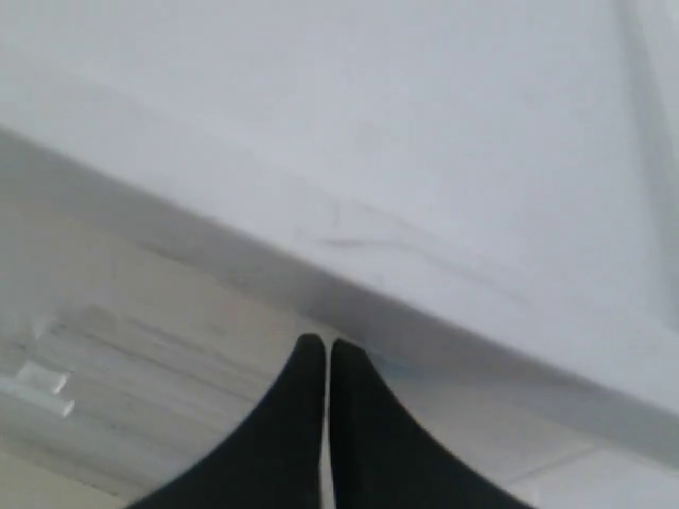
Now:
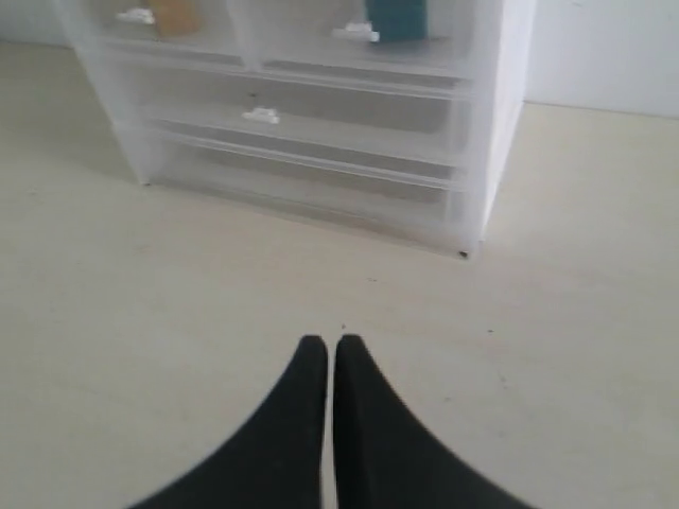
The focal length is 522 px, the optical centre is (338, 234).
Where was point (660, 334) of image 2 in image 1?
out of view
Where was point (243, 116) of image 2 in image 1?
out of view
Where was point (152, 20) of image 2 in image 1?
out of view
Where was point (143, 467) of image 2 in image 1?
out of view
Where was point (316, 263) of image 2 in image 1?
out of view
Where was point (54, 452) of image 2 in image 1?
out of view
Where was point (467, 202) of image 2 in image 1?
out of view
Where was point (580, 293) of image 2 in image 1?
out of view
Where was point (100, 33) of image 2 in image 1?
out of view
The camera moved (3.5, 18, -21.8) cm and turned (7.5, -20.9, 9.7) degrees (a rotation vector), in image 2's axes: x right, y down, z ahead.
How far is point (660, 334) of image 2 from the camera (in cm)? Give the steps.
Match in image 1: out of view, so can't triangulate
Estimated depth: about 35.9 cm
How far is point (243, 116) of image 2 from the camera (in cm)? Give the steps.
Match in image 1: out of view, so can't triangulate
Estimated depth: about 45.1 cm
